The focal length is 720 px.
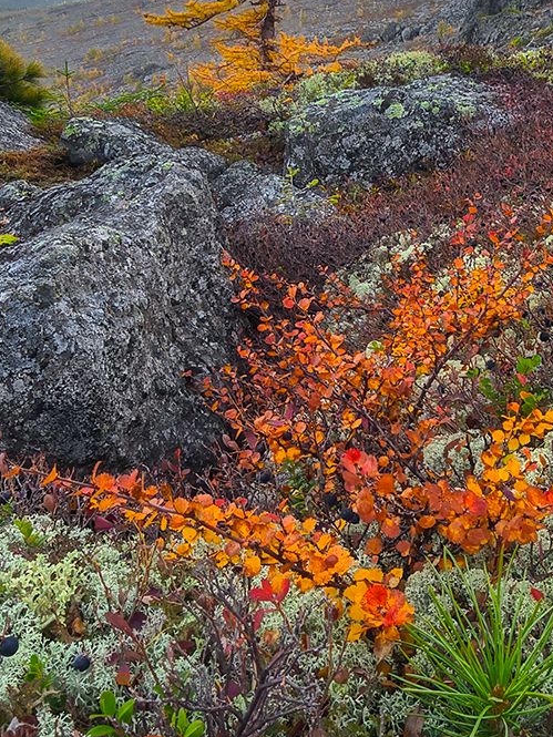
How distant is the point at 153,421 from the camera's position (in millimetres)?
5303

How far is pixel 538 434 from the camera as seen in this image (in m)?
3.72

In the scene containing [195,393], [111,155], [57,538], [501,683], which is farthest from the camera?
[111,155]

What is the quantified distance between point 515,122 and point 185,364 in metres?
6.24

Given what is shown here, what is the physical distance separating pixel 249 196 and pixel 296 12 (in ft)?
206

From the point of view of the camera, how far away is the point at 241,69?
836 inches

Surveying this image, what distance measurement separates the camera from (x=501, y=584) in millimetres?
2595

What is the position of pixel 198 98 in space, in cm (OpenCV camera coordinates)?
(-163, -574, 1452)

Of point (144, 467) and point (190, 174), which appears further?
point (190, 174)

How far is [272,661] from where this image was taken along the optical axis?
225cm

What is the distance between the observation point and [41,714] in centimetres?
249

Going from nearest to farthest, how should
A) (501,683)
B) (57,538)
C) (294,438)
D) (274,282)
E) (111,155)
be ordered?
(501,683) < (57,538) < (294,438) < (274,282) < (111,155)

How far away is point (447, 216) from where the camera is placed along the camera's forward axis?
7393mm

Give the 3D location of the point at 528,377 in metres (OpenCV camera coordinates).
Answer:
(1.52, 0.03, 4.27)

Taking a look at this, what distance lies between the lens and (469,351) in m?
4.80

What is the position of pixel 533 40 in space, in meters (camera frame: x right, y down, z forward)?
(7.65, -9.79, 19.29)

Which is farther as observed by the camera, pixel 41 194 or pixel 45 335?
pixel 41 194

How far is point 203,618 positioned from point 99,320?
9.38 ft

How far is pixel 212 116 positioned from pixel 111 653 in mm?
11201

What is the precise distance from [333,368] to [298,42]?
65.9ft

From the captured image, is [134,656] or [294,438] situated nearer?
[134,656]

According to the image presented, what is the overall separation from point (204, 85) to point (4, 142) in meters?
10.8

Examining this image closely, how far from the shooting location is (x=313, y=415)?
4.43 meters
